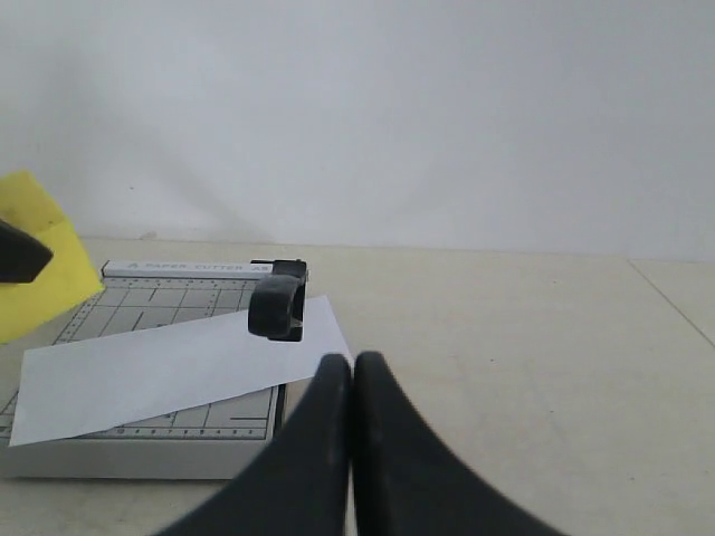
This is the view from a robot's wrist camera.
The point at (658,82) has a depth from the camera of 58.1 centimeters.
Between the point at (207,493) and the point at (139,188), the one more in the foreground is the point at (207,493).
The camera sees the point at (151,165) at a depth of 62.2 centimeters.
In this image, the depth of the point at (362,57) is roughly 56.7 centimeters.
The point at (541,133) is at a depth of 60.7 centimeters.
